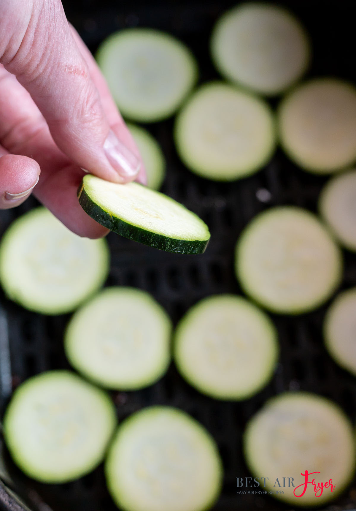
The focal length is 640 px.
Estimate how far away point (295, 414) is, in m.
0.311
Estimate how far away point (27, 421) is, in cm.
30.0
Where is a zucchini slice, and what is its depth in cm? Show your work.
Position in the image: (143, 215)
Edge pixels: (79, 188), (207, 241)
Apparent span = sqrt((207 - 79)^2 + (241 - 188)^2) = 139 px
Physical span ≈ 4.7 cm
Depth = focal length * physical span / apparent span = 640 * 4.7 / 139 = 21.6 cm
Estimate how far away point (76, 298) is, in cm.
32.3
